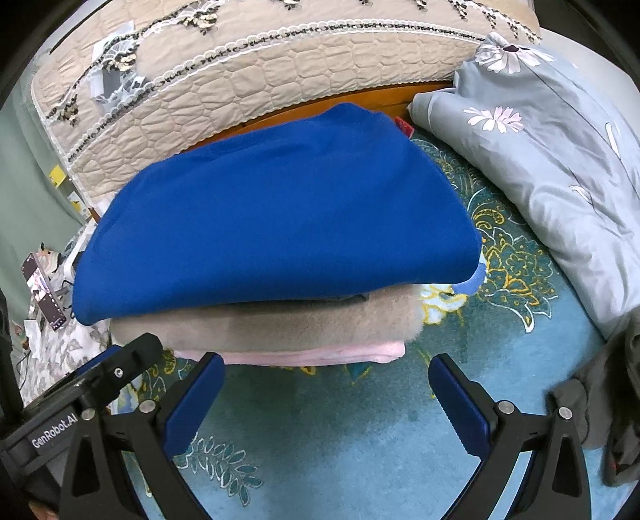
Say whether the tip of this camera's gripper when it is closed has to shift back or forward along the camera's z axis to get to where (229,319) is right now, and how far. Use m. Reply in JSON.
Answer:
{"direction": "forward", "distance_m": 0.038}

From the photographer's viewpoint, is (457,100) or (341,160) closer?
(341,160)

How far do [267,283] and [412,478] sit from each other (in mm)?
225

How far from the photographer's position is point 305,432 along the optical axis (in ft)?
0.72

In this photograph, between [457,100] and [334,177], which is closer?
[334,177]

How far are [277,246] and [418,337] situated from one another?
206mm

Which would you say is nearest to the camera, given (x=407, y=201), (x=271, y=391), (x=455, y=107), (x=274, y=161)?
(x=407, y=201)

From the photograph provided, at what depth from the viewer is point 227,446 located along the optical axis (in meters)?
0.22

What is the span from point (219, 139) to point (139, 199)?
30.7 centimetres

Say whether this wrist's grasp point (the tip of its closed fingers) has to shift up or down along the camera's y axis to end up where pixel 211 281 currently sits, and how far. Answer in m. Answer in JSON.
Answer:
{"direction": "up", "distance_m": 0.036}

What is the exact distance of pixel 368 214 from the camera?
13.0cm

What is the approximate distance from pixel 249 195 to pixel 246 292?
0.221 ft

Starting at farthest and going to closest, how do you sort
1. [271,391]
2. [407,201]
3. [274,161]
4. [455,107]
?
[455,107] > [271,391] > [274,161] > [407,201]

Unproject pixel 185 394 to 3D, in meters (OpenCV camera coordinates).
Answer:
(-0.050, 0.041, 0.071)

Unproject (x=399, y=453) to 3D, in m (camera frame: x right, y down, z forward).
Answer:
(0.072, 0.167, 0.187)

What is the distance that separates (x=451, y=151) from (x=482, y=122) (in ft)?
0.37

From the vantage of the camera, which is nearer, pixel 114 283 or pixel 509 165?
pixel 114 283

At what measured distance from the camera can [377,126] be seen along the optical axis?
180 millimetres

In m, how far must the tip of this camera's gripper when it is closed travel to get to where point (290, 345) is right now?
0.06

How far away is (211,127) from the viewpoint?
38.0 centimetres

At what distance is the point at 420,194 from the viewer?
5.04 inches

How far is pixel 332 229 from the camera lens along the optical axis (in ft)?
0.42

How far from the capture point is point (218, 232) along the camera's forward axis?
138 mm

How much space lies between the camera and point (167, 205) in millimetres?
165

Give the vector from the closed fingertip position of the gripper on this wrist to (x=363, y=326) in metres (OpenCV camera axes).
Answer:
(0.025, -0.006, 0.031)

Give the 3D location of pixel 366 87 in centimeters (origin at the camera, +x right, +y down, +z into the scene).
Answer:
(9.4, -43.5, 42.5)

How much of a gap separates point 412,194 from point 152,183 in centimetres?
24.8
